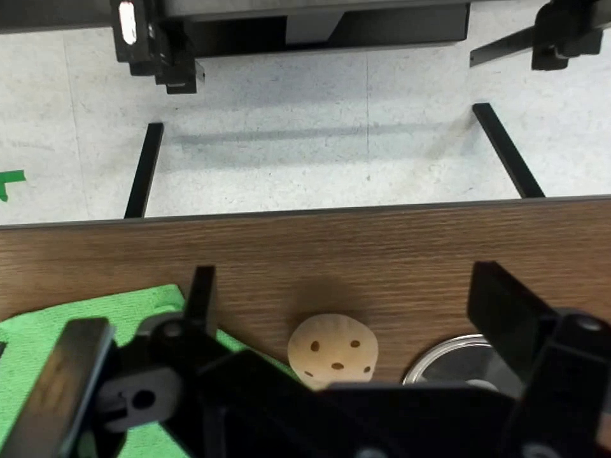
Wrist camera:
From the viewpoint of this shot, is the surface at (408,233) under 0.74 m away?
yes

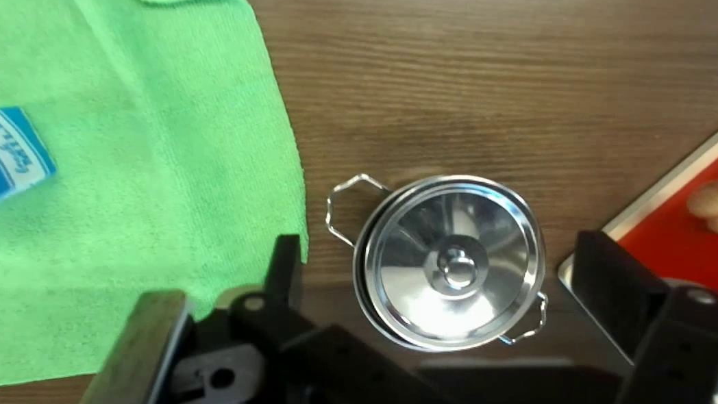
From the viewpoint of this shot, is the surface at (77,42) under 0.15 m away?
no

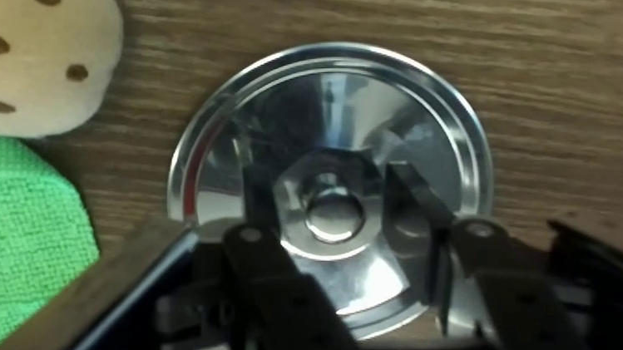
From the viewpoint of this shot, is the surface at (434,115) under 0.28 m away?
yes

